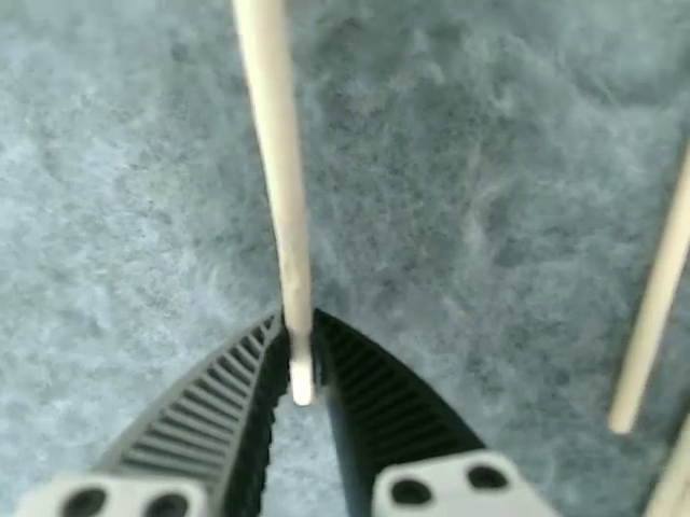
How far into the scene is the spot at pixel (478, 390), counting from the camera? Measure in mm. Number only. 123
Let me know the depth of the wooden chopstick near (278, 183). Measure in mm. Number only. 94
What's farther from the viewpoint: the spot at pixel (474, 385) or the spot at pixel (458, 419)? spot at pixel (474, 385)
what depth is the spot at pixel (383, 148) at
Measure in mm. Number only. 106
